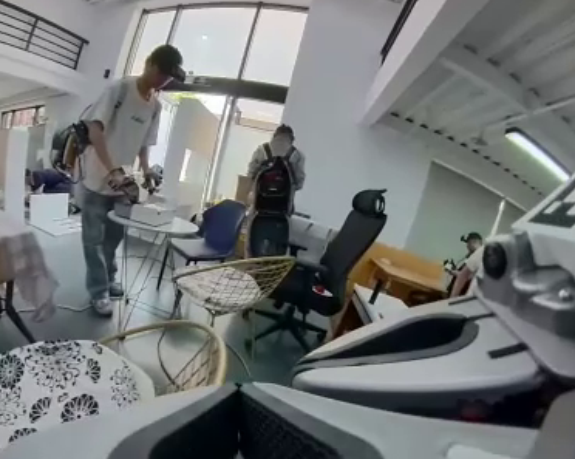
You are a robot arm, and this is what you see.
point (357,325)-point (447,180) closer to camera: point (357,325)
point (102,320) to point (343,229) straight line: 1.71 metres
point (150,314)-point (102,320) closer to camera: point (102,320)
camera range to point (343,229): 1.68 metres
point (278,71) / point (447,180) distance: 3.27 metres
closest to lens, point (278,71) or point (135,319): point (135,319)
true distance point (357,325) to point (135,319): 1.56 metres
